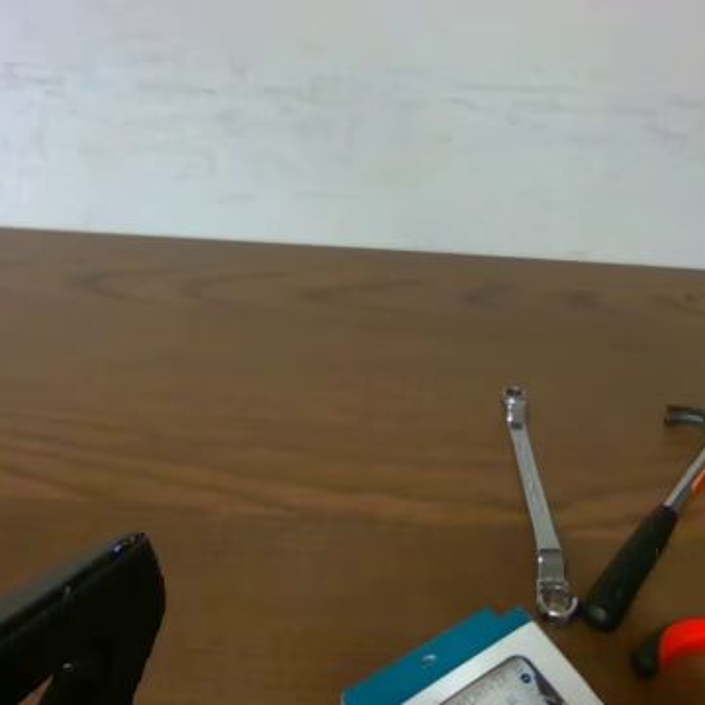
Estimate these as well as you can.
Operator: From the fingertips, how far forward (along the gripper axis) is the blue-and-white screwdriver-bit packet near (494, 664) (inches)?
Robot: 3.8 in
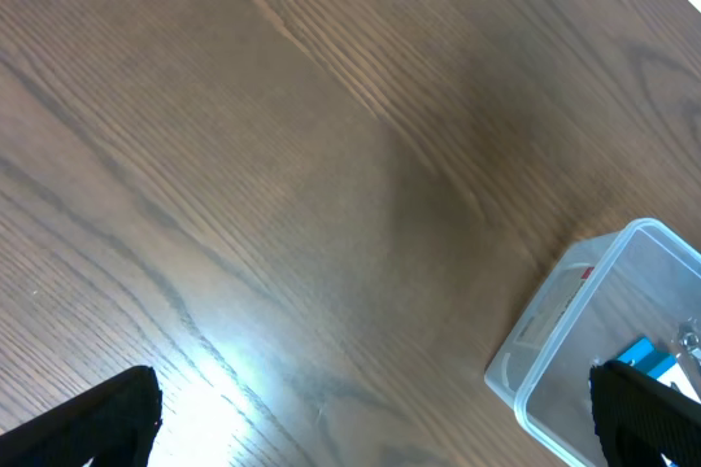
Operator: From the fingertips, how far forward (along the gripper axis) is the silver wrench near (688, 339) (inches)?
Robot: 10.2 in
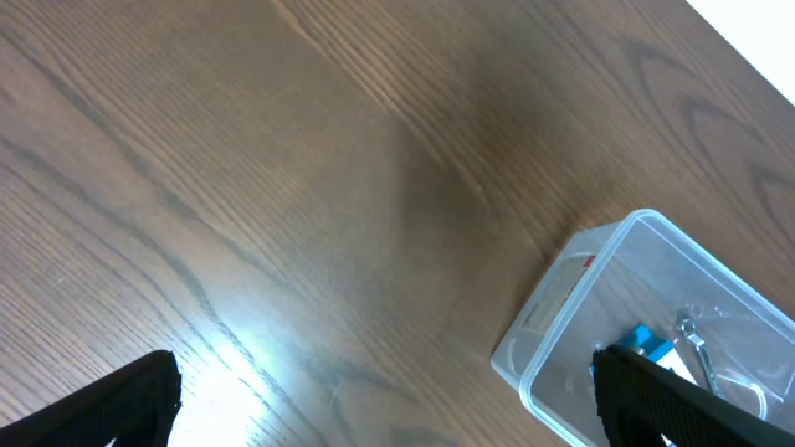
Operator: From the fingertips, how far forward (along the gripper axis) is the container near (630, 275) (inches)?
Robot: 11.0 in
